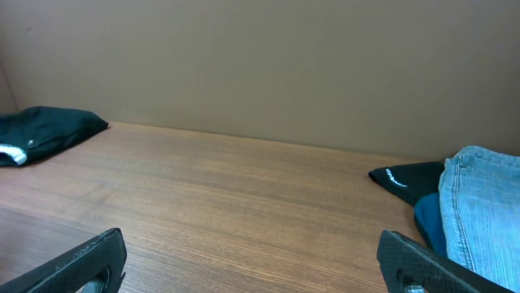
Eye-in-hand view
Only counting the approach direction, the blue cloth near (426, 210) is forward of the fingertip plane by 24 centimeters.
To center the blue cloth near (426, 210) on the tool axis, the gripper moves 24 centimeters right and 17 centimeters down.
